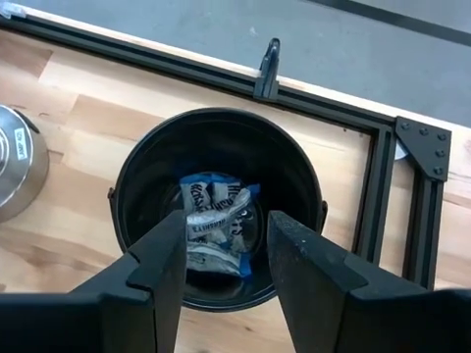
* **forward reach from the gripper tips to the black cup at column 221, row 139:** 18.0 centimetres
